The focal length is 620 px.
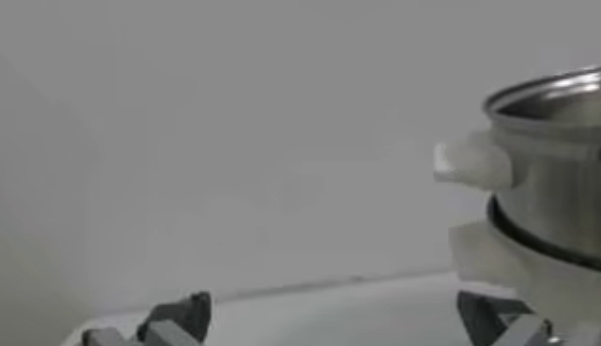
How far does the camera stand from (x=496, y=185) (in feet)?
1.165

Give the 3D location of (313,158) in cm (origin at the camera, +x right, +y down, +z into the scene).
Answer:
(1.5, -1.6, 68.9)

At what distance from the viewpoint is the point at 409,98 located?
670 mm

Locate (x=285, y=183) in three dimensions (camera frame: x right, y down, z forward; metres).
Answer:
(-0.017, 0.011, 0.696)

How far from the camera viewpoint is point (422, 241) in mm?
709

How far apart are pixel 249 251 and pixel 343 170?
0.471ft

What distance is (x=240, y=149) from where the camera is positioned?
68.8cm

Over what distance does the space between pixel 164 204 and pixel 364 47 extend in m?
0.282

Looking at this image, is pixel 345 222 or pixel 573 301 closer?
pixel 573 301

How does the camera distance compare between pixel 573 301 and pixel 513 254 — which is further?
pixel 513 254

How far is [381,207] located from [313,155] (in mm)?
97

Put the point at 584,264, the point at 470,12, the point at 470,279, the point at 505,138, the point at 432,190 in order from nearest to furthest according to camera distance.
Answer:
the point at 584,264 → the point at 505,138 → the point at 470,279 → the point at 470,12 → the point at 432,190

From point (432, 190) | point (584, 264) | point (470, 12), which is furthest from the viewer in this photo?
point (432, 190)

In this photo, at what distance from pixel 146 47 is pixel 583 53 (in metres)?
0.464

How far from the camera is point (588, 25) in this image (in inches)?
25.47

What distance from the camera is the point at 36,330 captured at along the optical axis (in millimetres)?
747

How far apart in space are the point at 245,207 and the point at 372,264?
0.158 metres

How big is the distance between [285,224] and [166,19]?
0.259 m

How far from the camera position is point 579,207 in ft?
0.994

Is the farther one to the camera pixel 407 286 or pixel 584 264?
pixel 407 286

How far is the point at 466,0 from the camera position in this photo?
0.644m

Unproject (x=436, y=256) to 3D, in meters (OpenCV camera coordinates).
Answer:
(0.155, 0.095, 0.711)

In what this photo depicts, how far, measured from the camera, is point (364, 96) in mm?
670
